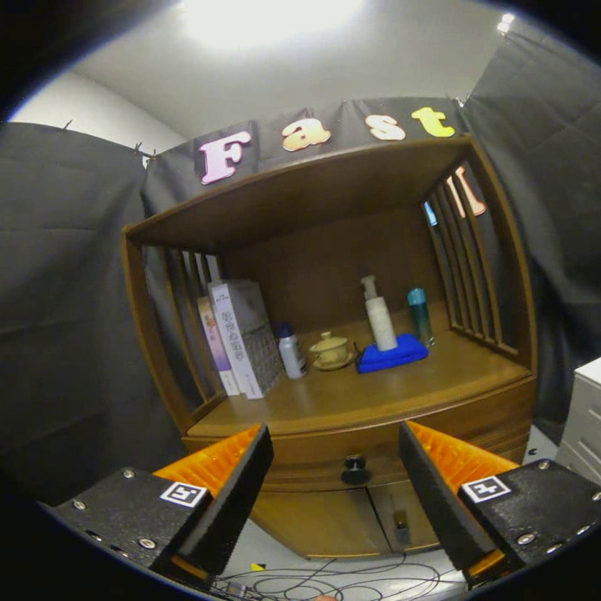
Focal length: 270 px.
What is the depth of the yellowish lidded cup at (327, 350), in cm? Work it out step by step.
Physical size ~ 8.8 cm
Edges: (311, 354), (353, 346)
Size in the image = sqrt((353 - 311)**2 + (354 - 346)**2) = 43 px
Distance = focal length * physical size / size in the image = 270 * 8.8 / 43 = 55.3 cm
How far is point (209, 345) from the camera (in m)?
0.508
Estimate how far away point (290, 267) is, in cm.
65.5
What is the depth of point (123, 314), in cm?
80.4
